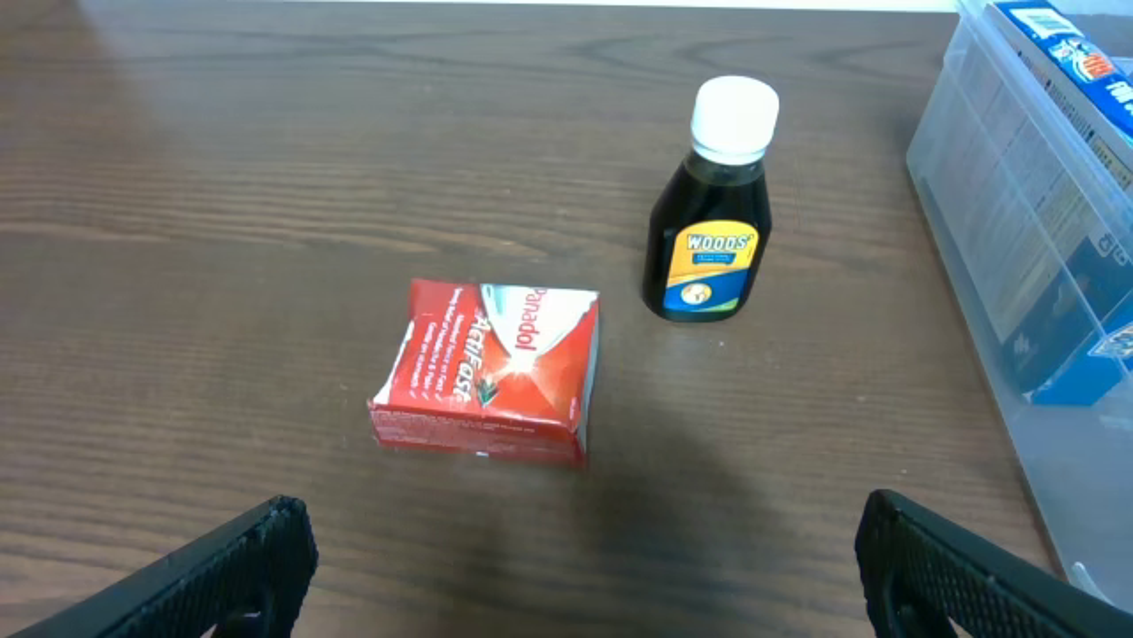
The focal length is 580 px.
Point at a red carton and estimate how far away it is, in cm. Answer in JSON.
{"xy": [485, 390], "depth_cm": 21.9}
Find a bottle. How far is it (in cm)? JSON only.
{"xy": [710, 222], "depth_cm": 23.5}
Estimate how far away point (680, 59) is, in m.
0.468
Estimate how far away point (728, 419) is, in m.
0.248
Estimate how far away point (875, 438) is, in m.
0.241
